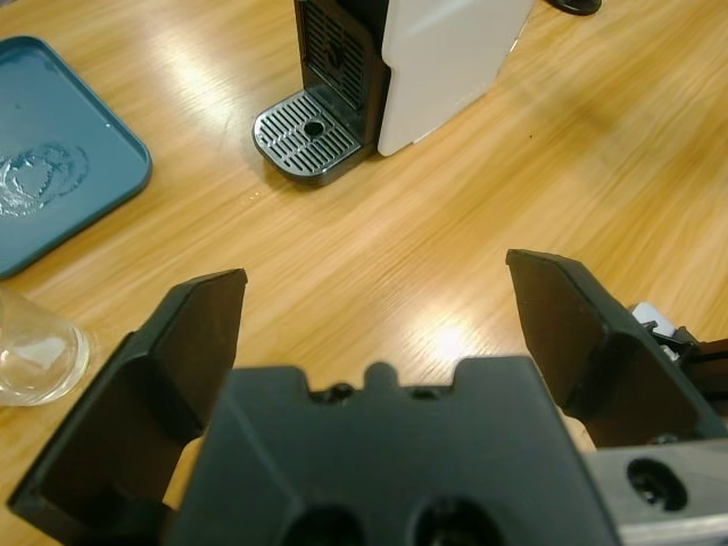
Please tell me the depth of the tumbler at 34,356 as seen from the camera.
19.8 cm

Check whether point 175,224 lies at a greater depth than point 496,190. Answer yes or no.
No

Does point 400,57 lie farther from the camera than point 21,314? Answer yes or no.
Yes

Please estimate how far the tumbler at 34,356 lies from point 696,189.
64.7 cm

